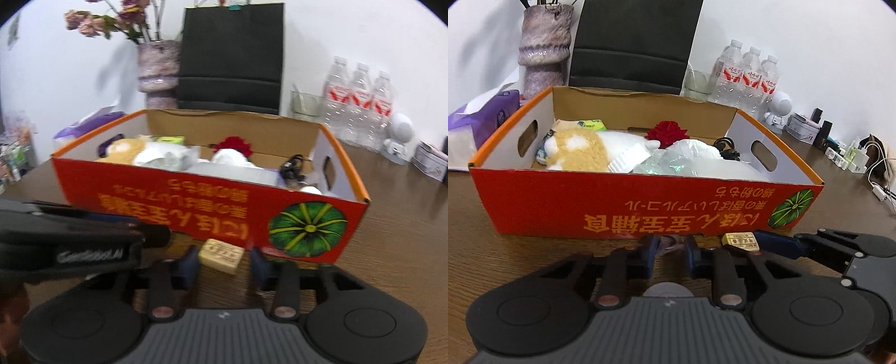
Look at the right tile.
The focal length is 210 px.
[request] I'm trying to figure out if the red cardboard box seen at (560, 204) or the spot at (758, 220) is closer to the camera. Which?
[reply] red cardboard box seen at (560, 204)
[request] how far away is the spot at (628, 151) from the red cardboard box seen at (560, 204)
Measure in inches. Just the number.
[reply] 2.9
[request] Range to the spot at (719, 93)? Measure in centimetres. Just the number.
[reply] 52.7
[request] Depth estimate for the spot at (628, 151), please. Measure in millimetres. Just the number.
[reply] 173
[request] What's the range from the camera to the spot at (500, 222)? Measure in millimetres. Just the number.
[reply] 126
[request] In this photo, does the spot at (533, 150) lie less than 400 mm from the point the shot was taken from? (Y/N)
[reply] Y
